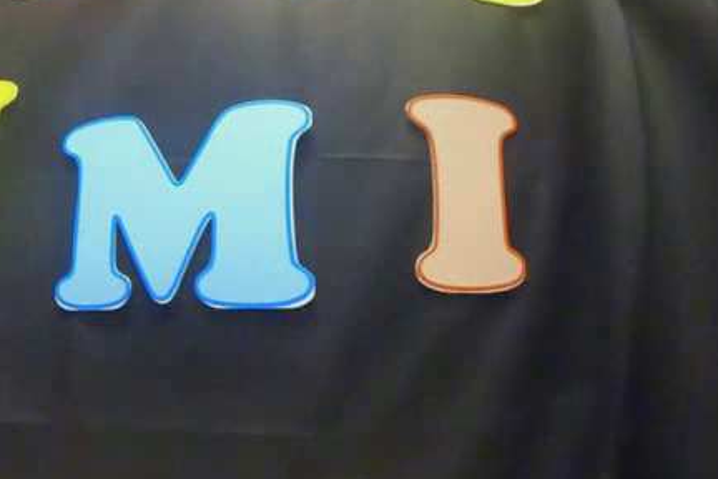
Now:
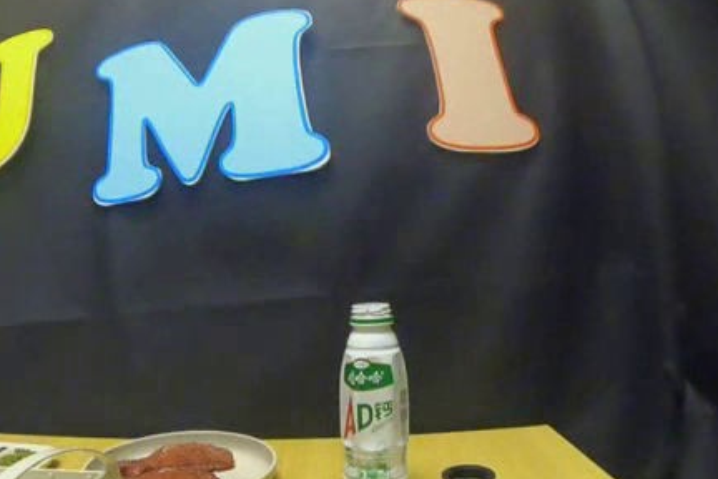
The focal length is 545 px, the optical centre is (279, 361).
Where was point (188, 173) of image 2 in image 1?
[160, 290]
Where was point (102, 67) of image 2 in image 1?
[70, 139]
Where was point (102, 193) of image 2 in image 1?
[65, 296]
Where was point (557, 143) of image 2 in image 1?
[541, 275]
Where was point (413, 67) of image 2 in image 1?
[411, 186]
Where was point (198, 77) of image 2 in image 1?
[178, 173]
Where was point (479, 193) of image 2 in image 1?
[456, 332]
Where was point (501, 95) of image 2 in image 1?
[496, 227]
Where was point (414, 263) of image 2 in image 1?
[384, 404]
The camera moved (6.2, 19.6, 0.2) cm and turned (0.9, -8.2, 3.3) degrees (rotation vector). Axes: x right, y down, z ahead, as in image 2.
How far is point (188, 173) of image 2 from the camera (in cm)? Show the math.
Same point in image 1: (160, 290)
Lens distortion: too large to triangulate
Estimated depth ≈ 67.7 cm
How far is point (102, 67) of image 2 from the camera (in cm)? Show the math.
Same point in image 1: (70, 139)
Lens distortion: too large to triangulate
Estimated depth ≈ 68.5 cm
